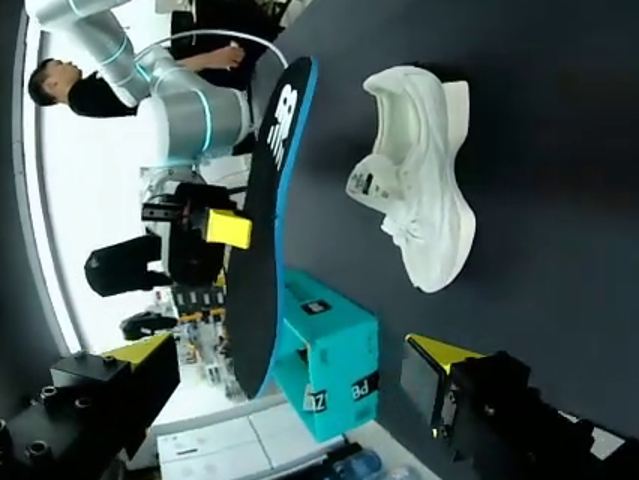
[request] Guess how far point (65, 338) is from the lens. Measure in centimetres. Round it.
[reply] approx. 226 cm
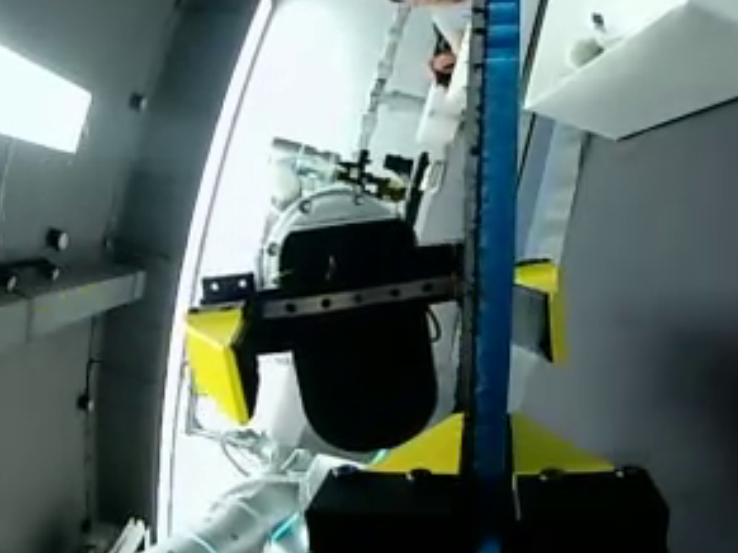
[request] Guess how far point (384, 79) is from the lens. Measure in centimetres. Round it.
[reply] approx. 383 cm
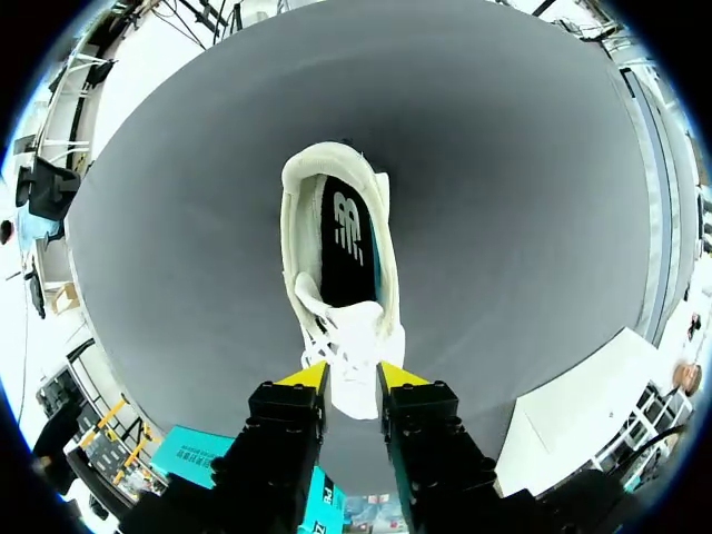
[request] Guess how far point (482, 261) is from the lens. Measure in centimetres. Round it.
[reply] approx. 24 cm
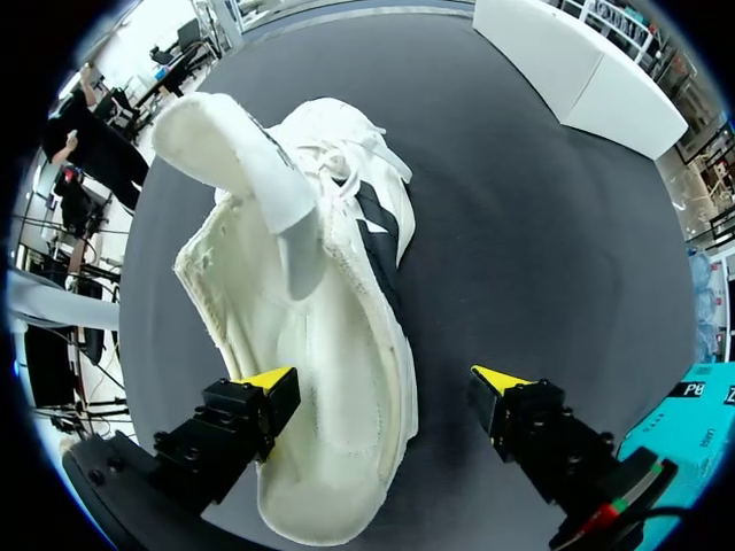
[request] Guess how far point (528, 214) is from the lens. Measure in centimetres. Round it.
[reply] approx. 18 cm
